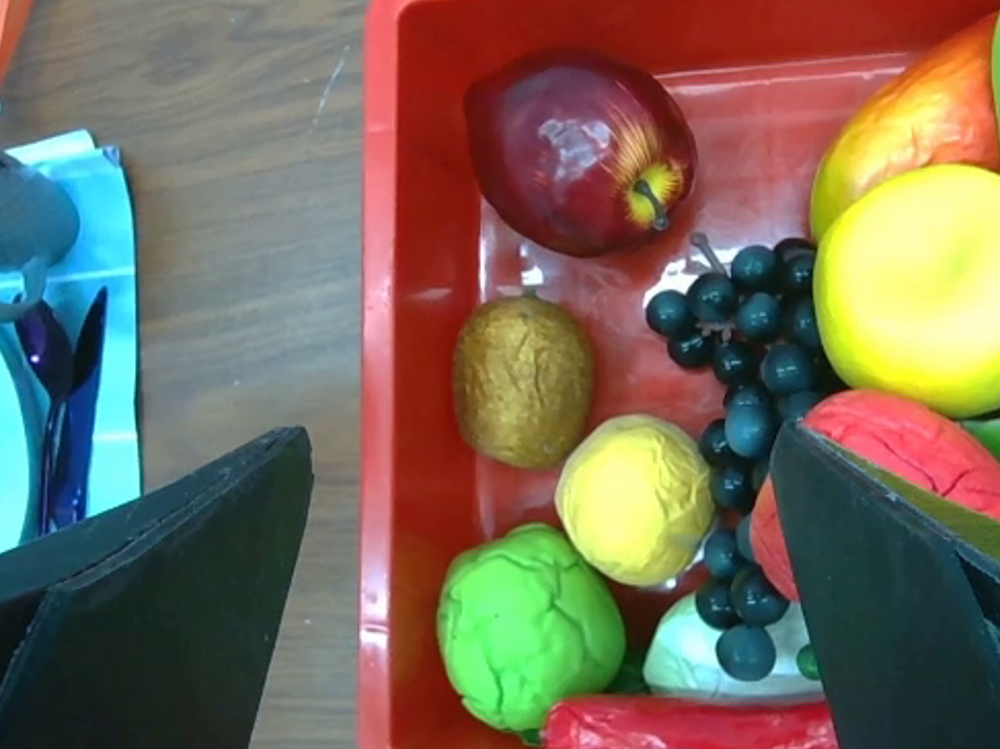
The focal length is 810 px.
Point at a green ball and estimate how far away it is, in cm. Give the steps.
Location: (530, 624)
Edge pixels: (448, 678), (600, 577)
Size in the image = √((600 - 448)² + (678 - 577)²) = 182 px
Physical size ≈ 6.5 cm
Distance from the camera = focal length × physical size / size in the image = 810 × 6.5 / 182 = 28.9 cm
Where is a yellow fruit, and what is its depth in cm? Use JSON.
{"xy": [951, 286], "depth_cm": 21.7}
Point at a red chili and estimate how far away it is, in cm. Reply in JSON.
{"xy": [695, 741], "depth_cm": 24.2}
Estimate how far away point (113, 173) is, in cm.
40.3
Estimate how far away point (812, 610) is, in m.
0.129
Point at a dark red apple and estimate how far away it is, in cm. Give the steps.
Location: (582, 152)
Edge pixels: (476, 174), (690, 131)
Size in the image = √((690 - 476)² + (174 - 131)²) = 218 px
Physical size ≈ 7.8 cm
Distance from the camera = focal length × physical size / size in the image = 810 × 7.8 / 218 = 29.0 cm
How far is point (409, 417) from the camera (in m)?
0.291
